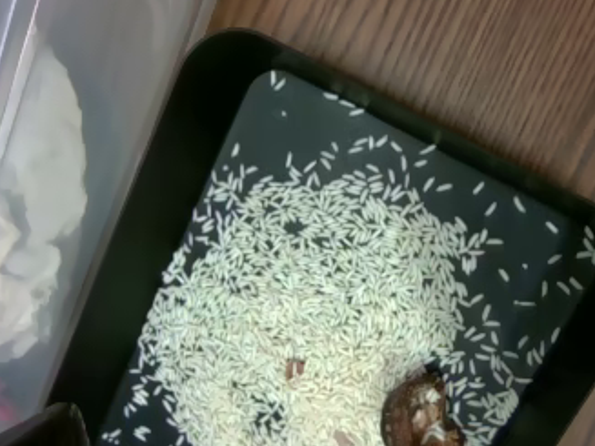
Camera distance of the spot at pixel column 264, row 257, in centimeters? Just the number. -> 27.1
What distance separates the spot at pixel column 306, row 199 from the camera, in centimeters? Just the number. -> 26.1
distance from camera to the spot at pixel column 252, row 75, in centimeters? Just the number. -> 26.0
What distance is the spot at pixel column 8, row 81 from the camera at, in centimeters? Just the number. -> 28.7
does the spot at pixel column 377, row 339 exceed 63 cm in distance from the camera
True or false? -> False
